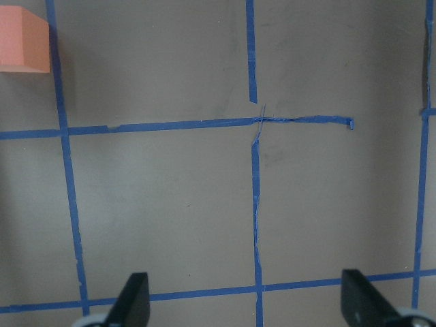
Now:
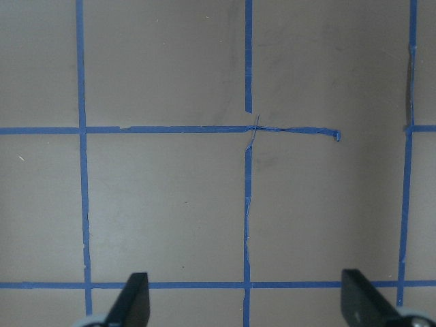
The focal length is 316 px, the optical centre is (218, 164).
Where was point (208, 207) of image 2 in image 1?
[214, 209]
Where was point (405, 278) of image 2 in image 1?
[421, 268]
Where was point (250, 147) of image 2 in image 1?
[257, 141]
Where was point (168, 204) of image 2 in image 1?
[169, 209]
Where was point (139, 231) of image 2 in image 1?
[138, 240]
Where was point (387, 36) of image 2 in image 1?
[402, 10]
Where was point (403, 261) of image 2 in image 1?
[419, 251]
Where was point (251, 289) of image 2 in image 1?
[264, 292]
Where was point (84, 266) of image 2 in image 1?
[79, 283]
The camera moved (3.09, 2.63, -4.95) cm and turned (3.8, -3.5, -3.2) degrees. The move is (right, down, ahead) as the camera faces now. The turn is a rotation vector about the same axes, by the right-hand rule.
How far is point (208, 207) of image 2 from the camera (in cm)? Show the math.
Same point in image 1: (214, 209)
Lens distortion: small
Without the rotation = (214, 209) rotated by (-3.8, 3.5, 3.2) degrees = (230, 231)
Parallax in y = 231 - 207 = 24 px
Pixels from centre = 231 - 164 = 67 px
Depth = (focal length * move down - pixels from centre * move ahead) / parallax = (316 * 2.63 - 67 * (-4.95)) / 24 = (831.08 - (-331.65)) / 24 = 1162.73 / 24 = 48.4 cm
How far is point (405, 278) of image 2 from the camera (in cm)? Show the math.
Same point in image 1: (421, 268)
Lens distortion: small
Without the rotation = (421, 268) rotated by (-3.8, 3.5, 3.2) degrees = (448, 310)
Parallax in x = 448 - 405 = 43 px
Pixels from centre = 448 - 218 = 230 px
Depth = (focal length * move right - pixels from centre * move ahead) / parallax = (316 * 3.09 - 230 * (-4.95)) / 43 = (976.44 - (-1138.5)) / 43 = 2114.94 / 43 = 49.2 cm
